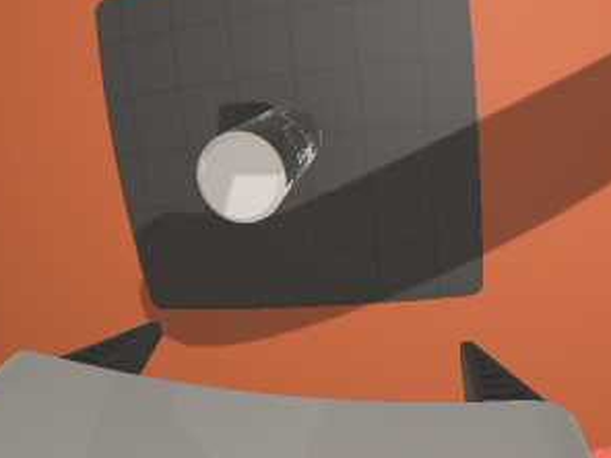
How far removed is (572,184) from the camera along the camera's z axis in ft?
1.172

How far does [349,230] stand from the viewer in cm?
40.7

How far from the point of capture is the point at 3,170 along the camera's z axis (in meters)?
0.461

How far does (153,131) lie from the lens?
40.9 centimetres

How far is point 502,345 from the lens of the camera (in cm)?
42.4

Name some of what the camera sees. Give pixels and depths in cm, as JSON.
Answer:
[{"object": "can", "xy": [259, 164], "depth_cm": 25.9}]

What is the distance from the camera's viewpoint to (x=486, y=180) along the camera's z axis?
0.371 m

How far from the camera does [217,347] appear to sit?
0.481 meters
